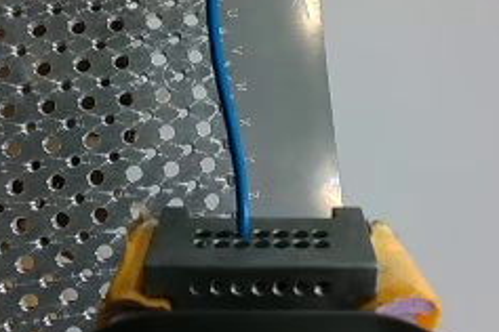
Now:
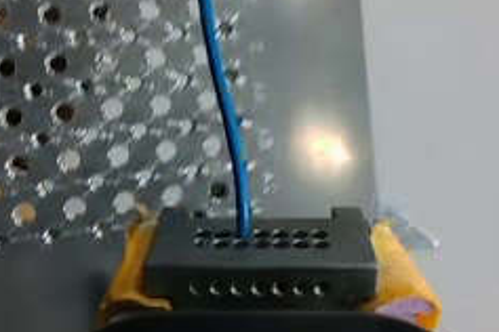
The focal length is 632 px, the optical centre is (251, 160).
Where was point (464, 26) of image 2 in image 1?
[424, 166]
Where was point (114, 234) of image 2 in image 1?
hidden
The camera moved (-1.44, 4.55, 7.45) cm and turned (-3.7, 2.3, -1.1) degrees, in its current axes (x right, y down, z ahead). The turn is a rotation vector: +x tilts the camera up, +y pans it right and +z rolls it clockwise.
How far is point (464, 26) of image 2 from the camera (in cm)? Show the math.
Same point in image 1: (424, 166)
Lens distortion: small
With the camera's turn undone = (424, 166) rotated by (3.7, -2.3, 1.1) degrees = (397, 128)
Shift in y = 128 − 26 = 102 px
Pixels from centre = 128 − 160 = -32 px
Depth = (focal length × move down − pixels from centre × move ahead) ÷ shift = (632 × 4.55 − (-32) × 7.45) ÷ 102 = (2875.6 − (-238.4)) ÷ 102 = 3114 ÷ 102 = 30.5 cm
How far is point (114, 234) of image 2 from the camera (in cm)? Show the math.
Same point in image 1: hidden, so can't triangulate
Depth ≈ 26.5 cm
